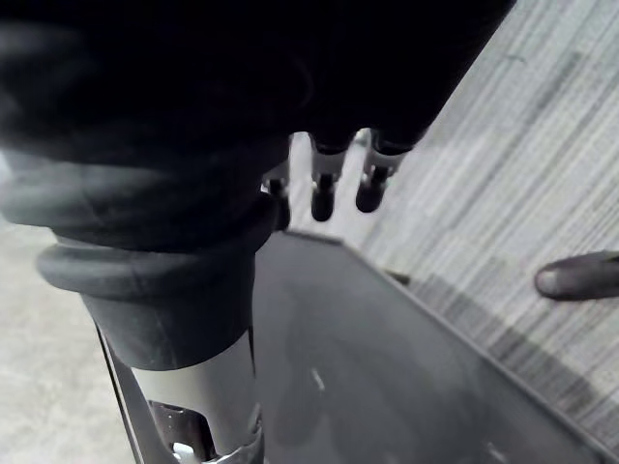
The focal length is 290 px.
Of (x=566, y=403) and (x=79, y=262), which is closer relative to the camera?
(x=79, y=262)

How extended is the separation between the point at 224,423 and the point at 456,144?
65.3cm

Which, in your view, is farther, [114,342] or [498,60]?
[498,60]

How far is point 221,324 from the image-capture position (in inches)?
2.80

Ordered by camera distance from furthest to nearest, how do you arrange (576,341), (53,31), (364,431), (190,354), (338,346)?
(576,341), (338,346), (364,431), (190,354), (53,31)

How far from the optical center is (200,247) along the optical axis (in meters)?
0.07

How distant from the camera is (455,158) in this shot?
59.4 centimetres

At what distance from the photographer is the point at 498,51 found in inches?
21.50

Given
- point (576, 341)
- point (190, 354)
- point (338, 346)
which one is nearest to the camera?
point (190, 354)

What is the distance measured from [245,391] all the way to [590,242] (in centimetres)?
58.9

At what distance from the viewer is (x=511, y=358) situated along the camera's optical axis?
51.9 cm

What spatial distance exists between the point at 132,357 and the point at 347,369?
0.601 feet

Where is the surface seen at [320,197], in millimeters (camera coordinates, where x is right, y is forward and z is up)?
(12, 193, 29)

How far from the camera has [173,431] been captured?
0.09m

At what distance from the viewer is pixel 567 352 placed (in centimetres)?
46.7

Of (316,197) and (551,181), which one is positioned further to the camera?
(551,181)

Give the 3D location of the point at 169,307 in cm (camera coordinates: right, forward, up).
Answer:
(-2.7, 6.0, -1.4)

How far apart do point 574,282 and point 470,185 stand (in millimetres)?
230

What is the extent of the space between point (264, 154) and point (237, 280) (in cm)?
3.0

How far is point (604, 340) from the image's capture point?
438 millimetres

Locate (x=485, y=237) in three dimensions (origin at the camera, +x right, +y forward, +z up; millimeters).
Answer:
(341, 550, 8)

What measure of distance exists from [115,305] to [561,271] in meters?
0.60

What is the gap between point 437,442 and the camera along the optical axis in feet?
0.63
